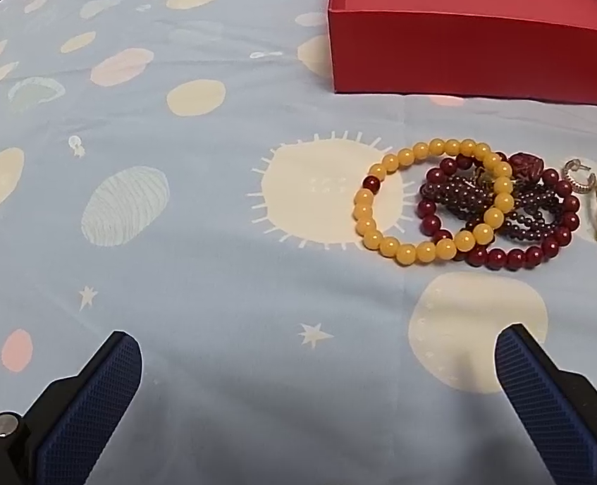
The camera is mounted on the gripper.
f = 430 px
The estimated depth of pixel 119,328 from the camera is 0.155 metres.
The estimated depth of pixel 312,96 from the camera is 0.220 metres.
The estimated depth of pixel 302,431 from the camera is 0.129 metres.
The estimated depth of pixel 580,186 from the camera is 0.164 metres.
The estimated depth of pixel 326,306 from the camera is 0.152 metres.
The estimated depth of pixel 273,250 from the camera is 0.168 metres.
